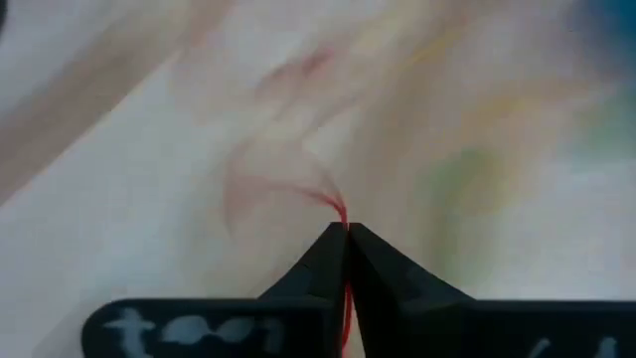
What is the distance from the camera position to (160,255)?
12.0 cm

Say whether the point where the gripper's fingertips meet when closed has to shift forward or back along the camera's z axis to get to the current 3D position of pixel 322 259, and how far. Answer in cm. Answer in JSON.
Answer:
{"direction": "back", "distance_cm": 3.2}

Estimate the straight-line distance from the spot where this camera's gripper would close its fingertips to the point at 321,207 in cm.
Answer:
3.7

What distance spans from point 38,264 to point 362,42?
0.18 meters

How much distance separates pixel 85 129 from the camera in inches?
5.05

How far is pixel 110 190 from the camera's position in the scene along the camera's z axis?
4.84 inches

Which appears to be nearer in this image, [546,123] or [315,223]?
[315,223]

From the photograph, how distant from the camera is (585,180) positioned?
201 millimetres

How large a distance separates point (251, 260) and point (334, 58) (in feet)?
0.38

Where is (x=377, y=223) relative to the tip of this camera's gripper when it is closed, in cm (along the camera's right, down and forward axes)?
(1.6, 0.0, 4.0)

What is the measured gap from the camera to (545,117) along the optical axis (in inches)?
8.30

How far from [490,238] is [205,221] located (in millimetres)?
139

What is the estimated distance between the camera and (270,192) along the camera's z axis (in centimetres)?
14.1

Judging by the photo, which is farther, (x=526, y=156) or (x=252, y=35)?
(x=526, y=156)

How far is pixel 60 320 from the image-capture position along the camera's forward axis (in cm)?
10.5

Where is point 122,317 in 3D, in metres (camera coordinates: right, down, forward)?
(-0.021, 0.015, 0.034)

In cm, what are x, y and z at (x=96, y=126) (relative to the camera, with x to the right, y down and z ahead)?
(-9.1, -2.3, 13.0)

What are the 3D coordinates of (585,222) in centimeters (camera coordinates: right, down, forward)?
(15.7, 2.4, 18.8)

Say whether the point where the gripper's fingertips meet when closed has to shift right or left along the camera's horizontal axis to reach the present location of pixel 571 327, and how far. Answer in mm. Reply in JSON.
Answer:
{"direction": "right", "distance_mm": 18}

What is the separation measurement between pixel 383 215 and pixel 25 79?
0.16 metres

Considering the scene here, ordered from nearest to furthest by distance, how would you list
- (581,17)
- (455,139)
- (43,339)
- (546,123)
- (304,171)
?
(43,339), (304,171), (455,139), (546,123), (581,17)

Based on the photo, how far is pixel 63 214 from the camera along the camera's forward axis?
0.380 feet

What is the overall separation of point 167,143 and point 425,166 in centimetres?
12.5

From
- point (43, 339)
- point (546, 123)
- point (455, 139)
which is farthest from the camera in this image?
point (546, 123)

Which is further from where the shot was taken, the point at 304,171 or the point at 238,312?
the point at 304,171

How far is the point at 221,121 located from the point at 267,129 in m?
0.02

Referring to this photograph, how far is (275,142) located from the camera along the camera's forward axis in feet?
0.49
